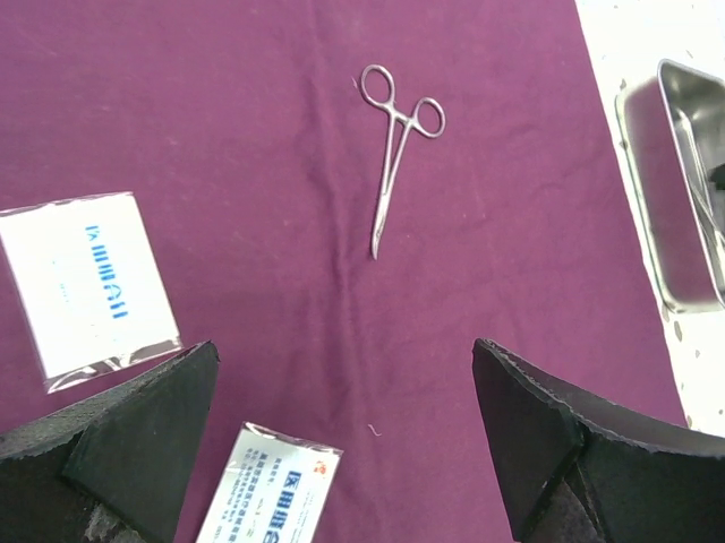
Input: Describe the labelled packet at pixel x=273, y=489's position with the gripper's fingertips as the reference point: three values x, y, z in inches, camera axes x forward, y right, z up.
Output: 1.6, -1.3, -2.7
